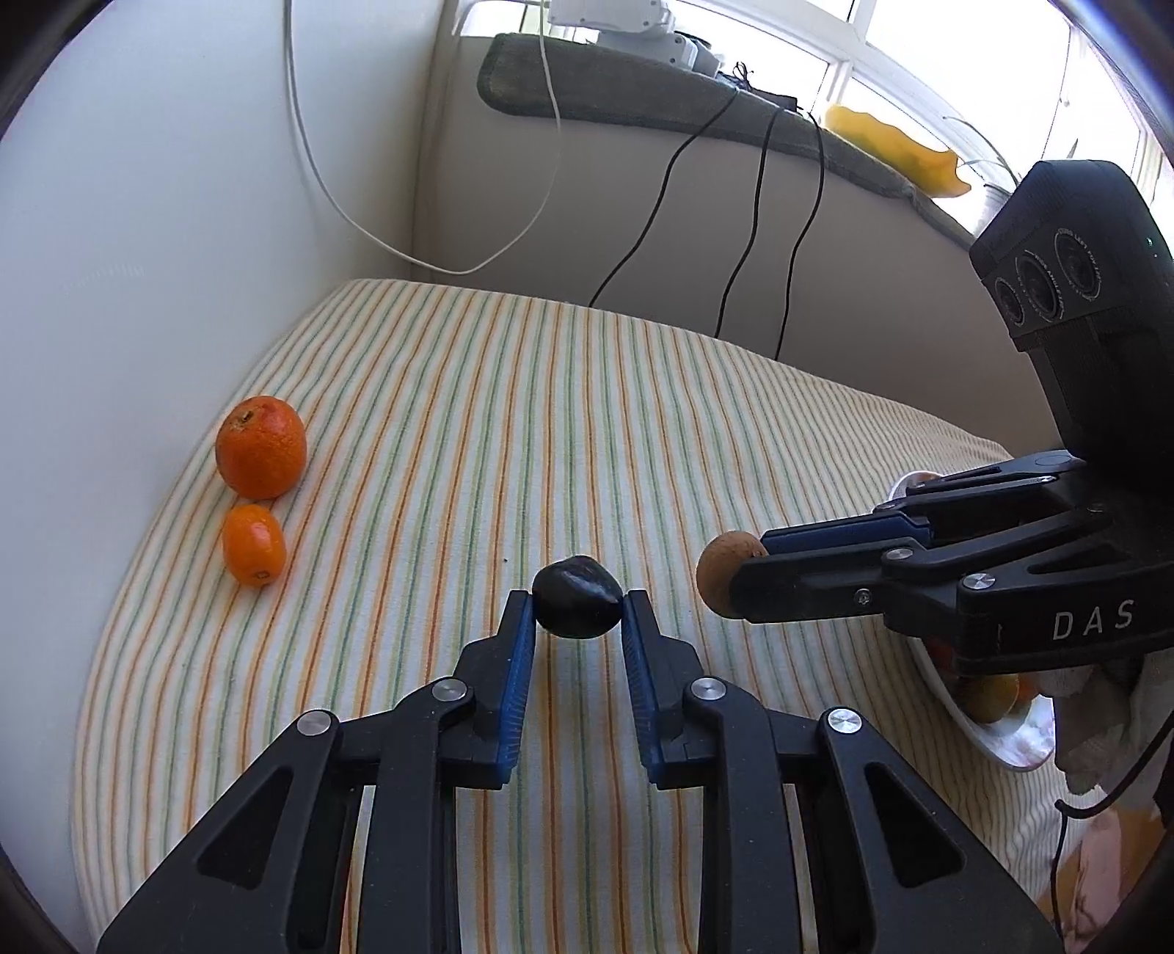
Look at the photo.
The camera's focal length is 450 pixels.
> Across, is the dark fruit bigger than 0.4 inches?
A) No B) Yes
B
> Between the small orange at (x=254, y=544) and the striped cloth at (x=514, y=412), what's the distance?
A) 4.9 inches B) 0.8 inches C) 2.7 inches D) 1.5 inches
A
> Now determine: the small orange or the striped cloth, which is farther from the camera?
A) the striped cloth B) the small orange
A
